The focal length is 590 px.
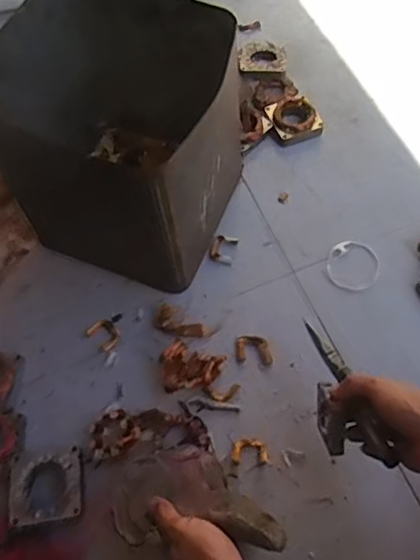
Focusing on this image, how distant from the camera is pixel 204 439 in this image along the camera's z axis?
721 millimetres

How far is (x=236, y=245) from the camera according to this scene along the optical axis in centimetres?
84.1

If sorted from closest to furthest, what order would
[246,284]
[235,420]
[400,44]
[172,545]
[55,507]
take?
[172,545], [55,507], [235,420], [246,284], [400,44]

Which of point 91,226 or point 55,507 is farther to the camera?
point 91,226

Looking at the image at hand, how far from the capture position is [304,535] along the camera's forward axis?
2.267 ft

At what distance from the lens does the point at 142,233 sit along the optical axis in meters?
0.712

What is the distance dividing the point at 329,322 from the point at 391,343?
8.6 cm

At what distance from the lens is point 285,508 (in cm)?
70.2

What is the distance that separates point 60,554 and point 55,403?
17.1 centimetres

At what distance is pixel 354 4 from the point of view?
1267 mm

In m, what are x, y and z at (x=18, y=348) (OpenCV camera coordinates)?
(-0.247, 0.087, 0.789)

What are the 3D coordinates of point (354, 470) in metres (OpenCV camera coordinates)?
(0.172, 0.224, 0.712)

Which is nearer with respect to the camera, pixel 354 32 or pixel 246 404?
pixel 246 404

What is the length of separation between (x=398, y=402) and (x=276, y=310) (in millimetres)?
281

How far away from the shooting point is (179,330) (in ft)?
2.562

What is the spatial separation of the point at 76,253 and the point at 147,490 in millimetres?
346

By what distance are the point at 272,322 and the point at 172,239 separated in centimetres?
20.3

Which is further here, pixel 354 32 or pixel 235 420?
pixel 354 32

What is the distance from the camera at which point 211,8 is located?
2.095 ft

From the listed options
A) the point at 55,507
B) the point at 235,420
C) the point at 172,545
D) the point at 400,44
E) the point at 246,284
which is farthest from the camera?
the point at 400,44

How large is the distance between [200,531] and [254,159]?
0.561 metres

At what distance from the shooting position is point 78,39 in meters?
0.750

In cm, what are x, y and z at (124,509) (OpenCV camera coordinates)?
(-8.0, 21.6, 58.7)
